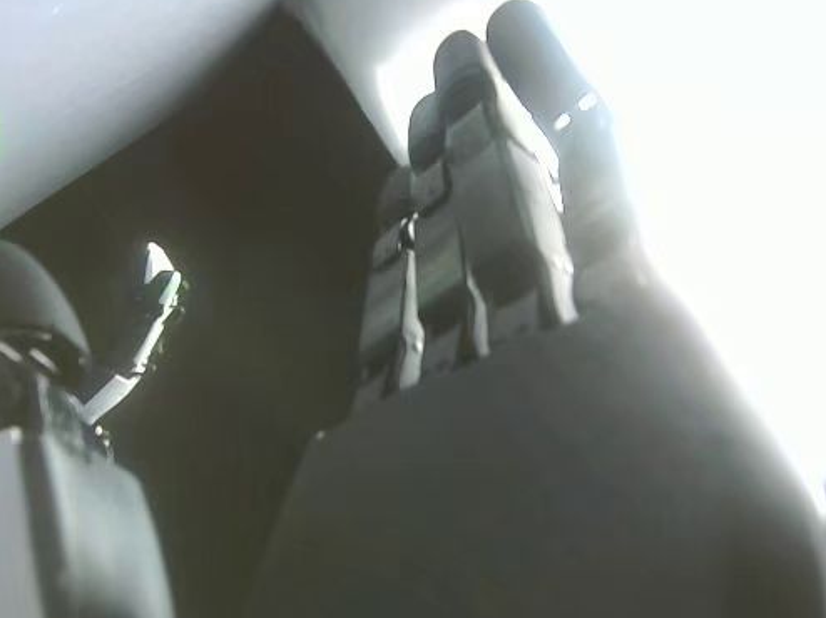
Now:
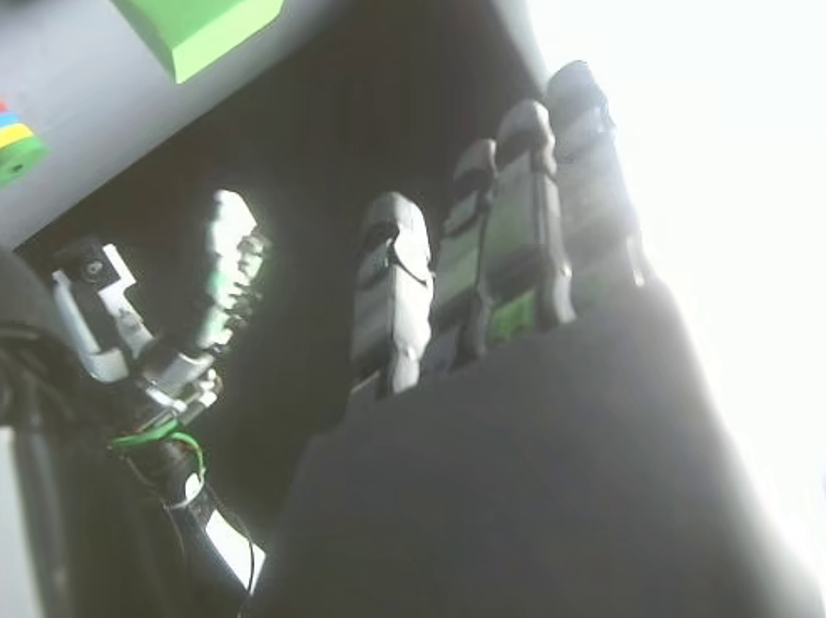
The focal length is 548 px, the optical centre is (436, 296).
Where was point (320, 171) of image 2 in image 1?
[187, 237]
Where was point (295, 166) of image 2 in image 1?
[160, 234]
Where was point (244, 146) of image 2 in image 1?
[106, 216]
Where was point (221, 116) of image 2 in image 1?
[79, 188]
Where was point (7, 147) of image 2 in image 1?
out of view
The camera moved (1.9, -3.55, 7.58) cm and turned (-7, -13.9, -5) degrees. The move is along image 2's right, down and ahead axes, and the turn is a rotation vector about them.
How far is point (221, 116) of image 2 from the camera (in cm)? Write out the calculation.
Match in image 1: (79, 188)
Lens distortion: small
With the camera's turn undone = (79, 188) rotated by (7, 13.9, 5) degrees = (249, 110)
Shift in x = 249 − 221 = 28 px
Pixels from centre = 249 − 436 = -187 px
Depth = (focal length × move right − pixels from centre × move ahead) / shift = (548 × 1.9 − (-187) × 7.58) / 28 = (1041.2 − (-1417.46)) / 28 = 2458.66 / 28 = 87.8 cm
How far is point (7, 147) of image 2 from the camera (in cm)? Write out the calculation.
Match in image 1: out of view, so can't triangulate
Depth by eye ≈ 31.1 cm
